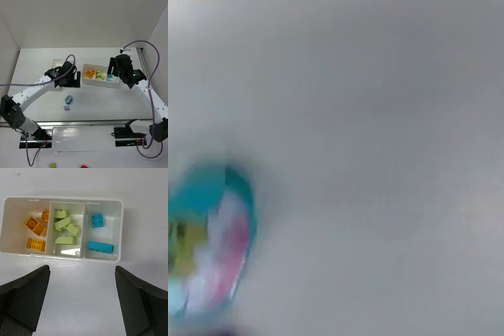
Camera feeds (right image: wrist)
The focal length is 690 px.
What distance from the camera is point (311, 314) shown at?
325 millimetres

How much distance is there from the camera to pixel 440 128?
310mm

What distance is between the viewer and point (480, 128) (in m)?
0.313

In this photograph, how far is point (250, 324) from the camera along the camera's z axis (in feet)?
1.054

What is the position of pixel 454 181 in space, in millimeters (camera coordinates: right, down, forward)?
(55, 7, 318)

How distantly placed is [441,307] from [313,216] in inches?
3.22

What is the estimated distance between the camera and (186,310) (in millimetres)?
281

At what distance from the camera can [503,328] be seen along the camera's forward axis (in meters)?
0.345

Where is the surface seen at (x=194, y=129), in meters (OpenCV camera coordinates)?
(-0.059, -0.016, 0.292)

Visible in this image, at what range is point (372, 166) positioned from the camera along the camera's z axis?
0.310m

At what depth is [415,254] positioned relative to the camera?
325 millimetres

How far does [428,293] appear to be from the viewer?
0.332m

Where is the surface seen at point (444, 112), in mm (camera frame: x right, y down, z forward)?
(49, -25, 308)
